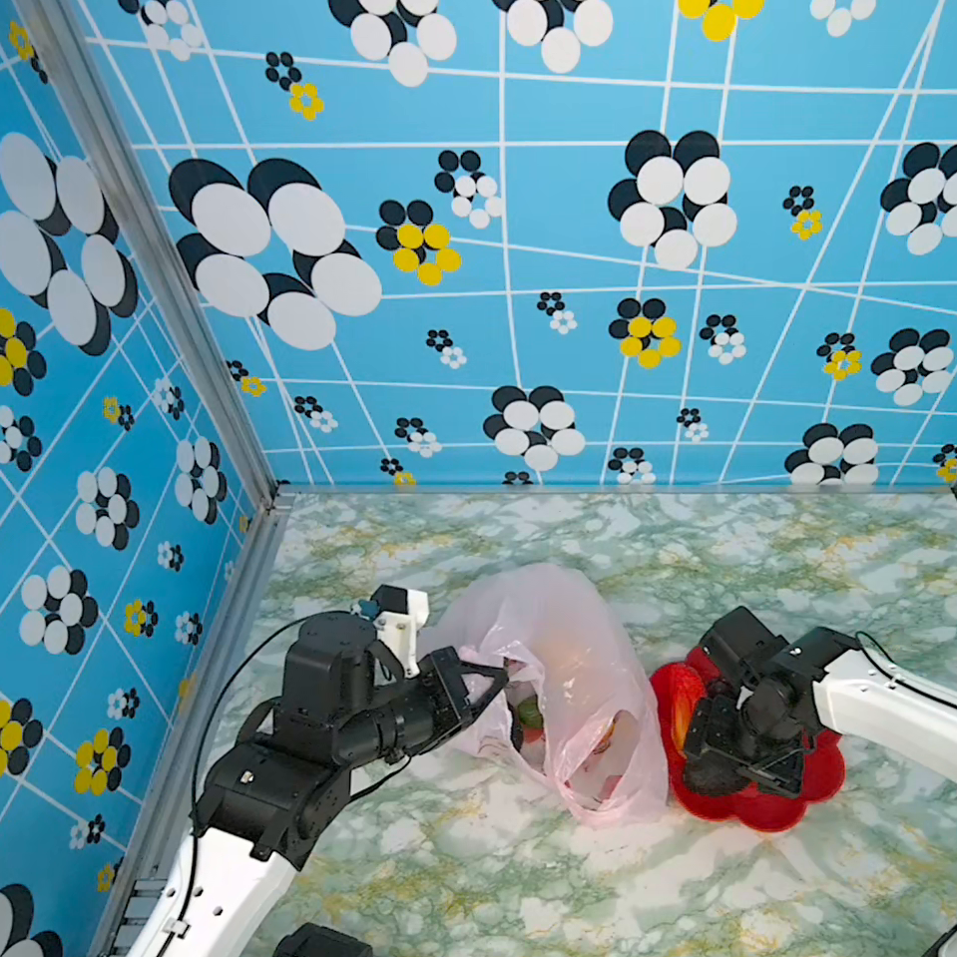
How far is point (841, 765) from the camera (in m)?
0.872
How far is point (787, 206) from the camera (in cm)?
91.2
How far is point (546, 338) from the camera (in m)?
1.058
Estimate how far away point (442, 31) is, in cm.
77.3
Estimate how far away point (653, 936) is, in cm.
80.4
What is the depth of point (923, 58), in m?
0.792
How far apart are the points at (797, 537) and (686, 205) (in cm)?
52.7
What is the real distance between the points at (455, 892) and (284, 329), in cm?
78.1
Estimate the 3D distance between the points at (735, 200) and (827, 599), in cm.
56.7
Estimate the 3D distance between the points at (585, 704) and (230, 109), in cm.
78.1
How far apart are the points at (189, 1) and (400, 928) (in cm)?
100.1
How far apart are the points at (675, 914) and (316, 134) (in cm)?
97.2
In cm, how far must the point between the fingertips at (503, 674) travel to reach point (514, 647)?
7.0
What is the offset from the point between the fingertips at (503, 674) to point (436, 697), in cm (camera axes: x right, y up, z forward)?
-4.8, -0.5, -9.1
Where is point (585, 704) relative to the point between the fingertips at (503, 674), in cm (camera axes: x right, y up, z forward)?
8.2, -5.3, 12.0
